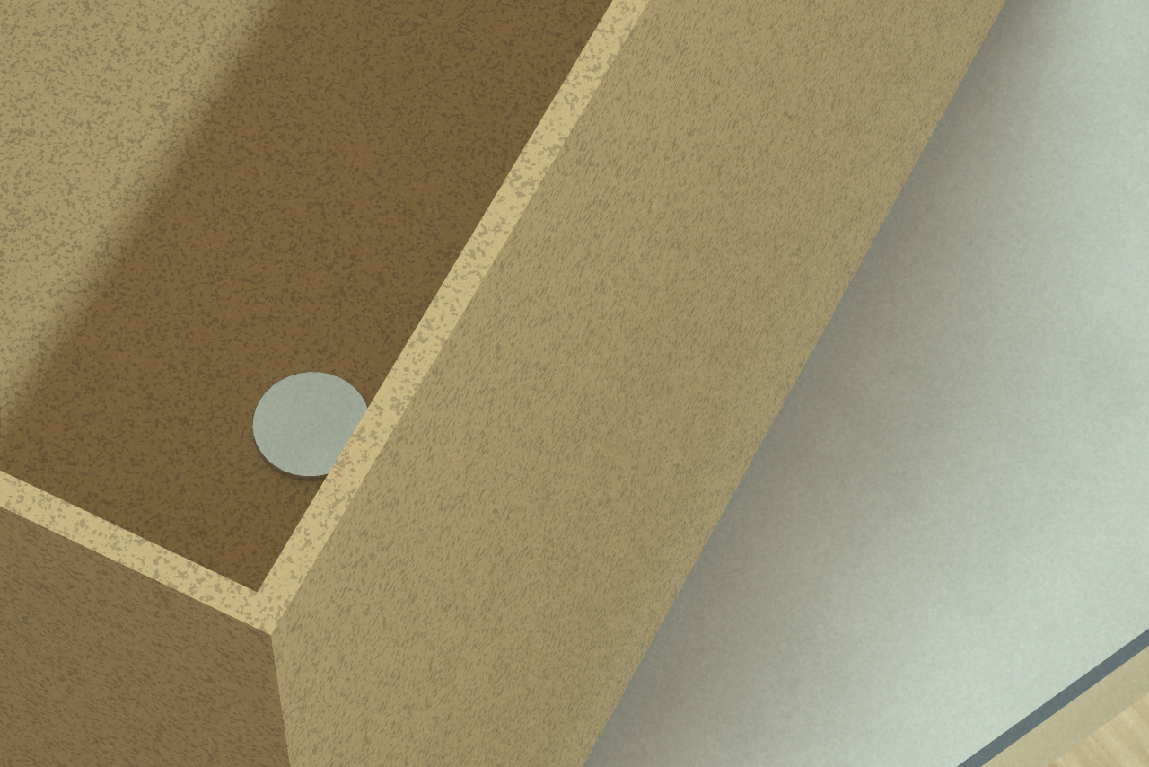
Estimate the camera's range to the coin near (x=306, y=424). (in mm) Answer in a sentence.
The scene depth at the coin near (x=306, y=424) is 798 millimeters.
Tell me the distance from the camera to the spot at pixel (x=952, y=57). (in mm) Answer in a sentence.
The z-distance from the camera to the spot at pixel (x=952, y=57) is 817 millimeters.
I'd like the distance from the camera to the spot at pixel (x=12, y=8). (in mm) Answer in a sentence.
Seen from the camera, the spot at pixel (x=12, y=8) lies at a depth of 840 millimeters.
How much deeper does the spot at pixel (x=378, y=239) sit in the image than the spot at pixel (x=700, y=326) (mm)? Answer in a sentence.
Along the optical axis, the spot at pixel (x=378, y=239) is offset behind the spot at pixel (x=700, y=326) by 111 millimeters.
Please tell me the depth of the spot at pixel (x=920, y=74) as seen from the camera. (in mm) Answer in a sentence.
The range from the camera to the spot at pixel (x=920, y=74) is 794 millimeters.
